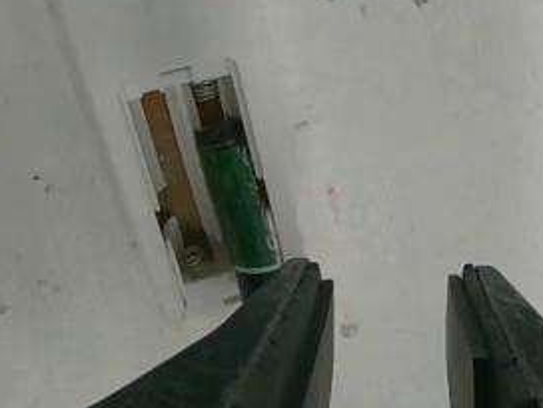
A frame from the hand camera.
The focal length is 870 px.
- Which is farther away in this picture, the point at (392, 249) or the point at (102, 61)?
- The point at (392, 249)
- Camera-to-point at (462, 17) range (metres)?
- 0.207 m
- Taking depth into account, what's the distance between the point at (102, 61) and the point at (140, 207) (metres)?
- 0.034 m
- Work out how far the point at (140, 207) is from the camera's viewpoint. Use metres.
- 0.190 m
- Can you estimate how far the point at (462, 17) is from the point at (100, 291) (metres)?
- 0.110 m
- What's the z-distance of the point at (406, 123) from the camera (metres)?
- 0.217 m
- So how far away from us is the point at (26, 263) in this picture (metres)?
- 0.211 m
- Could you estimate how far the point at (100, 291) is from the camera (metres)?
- 0.219 m
